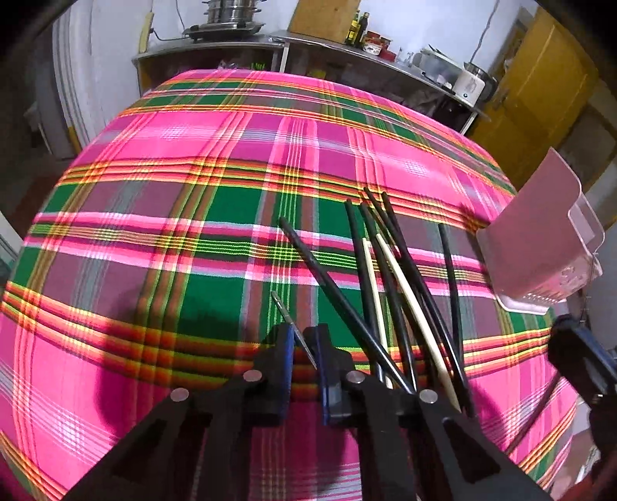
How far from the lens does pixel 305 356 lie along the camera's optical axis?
0.123 meters

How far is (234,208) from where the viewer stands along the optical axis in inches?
6.26

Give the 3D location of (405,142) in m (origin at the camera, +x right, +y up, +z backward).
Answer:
(0.135, 0.173, -0.268)

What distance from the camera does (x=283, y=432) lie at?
3.98 inches

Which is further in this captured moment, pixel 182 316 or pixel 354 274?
pixel 354 274

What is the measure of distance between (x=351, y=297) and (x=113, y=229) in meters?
0.175

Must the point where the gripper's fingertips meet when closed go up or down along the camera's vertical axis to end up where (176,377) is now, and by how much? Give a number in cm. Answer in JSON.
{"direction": "down", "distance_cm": 2.2}

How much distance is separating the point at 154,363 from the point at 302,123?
268 millimetres

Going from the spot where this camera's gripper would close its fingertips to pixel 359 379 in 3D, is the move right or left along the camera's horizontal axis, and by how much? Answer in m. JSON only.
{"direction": "right", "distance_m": 0.020}

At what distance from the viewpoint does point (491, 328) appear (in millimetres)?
156

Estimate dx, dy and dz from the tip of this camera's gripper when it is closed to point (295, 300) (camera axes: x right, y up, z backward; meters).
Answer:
(-0.006, 0.017, -0.007)

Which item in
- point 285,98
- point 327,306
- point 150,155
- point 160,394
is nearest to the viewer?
point 160,394

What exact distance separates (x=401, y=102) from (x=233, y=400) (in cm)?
161.9

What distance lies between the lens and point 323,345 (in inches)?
3.97

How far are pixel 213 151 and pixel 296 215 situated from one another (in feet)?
0.340

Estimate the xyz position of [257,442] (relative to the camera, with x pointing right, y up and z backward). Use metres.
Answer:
(-0.025, -0.088, -0.096)

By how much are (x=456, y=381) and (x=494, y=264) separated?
0.138 metres

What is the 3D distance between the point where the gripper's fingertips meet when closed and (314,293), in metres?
0.024

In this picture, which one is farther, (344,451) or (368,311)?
(368,311)

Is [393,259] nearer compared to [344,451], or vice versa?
[344,451]

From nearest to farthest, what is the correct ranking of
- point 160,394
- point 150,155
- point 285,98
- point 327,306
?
point 160,394 → point 327,306 → point 150,155 → point 285,98

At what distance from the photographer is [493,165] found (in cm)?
38.4

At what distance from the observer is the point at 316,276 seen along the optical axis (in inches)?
5.76

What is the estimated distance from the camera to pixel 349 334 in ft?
0.438

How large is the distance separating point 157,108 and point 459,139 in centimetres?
58.1

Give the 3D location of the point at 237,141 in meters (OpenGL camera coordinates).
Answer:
(-0.065, 0.122, -0.196)

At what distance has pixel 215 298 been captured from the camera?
0.418ft
